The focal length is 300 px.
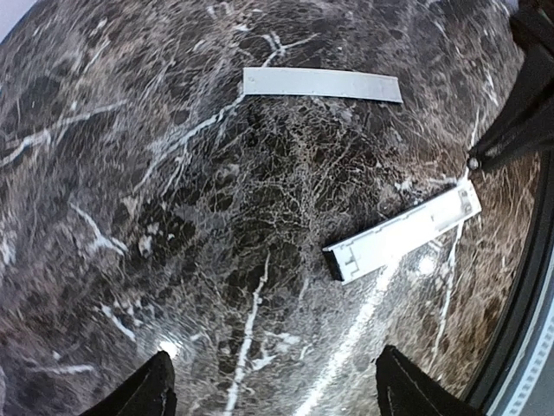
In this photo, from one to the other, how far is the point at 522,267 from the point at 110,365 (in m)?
0.416

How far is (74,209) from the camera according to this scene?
22.1 cm

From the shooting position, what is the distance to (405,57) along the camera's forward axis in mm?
265

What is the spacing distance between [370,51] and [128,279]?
12.17 inches

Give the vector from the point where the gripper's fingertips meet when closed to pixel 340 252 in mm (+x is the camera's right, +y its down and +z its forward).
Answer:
(48, -23, 113)

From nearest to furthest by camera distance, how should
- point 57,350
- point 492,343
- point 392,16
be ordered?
point 57,350, point 492,343, point 392,16

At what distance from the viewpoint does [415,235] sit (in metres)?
0.211

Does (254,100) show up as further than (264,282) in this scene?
Yes

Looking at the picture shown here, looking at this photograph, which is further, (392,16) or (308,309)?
(392,16)

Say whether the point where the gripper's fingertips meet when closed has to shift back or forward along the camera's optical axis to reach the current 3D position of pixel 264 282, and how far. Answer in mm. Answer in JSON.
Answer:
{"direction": "forward", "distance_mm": 130}

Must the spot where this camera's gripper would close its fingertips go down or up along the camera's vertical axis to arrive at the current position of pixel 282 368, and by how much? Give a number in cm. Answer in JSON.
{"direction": "down", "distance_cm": 7.2}

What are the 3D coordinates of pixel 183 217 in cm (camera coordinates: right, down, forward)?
(-6.7, 0.7, 22.6)

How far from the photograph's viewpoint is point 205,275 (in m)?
0.221

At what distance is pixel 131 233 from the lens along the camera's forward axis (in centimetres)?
22.2

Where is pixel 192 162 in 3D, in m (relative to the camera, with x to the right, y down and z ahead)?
(-0.062, -0.038, 0.234)

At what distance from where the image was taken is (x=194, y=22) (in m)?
0.257

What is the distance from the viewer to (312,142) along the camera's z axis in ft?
0.794

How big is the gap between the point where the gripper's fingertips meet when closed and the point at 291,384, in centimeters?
14.7

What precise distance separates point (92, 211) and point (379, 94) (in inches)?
10.93

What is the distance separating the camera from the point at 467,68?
0.271m

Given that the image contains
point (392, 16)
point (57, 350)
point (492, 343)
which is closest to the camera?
point (57, 350)

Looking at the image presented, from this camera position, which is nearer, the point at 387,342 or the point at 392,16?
the point at 387,342

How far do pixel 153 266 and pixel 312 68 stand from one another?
21.9 centimetres

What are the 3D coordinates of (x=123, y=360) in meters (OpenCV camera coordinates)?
(-0.122, 0.126, 0.204)

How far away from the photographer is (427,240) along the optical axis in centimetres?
21.2

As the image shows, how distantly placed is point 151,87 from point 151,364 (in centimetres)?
23.9

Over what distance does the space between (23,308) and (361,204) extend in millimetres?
325
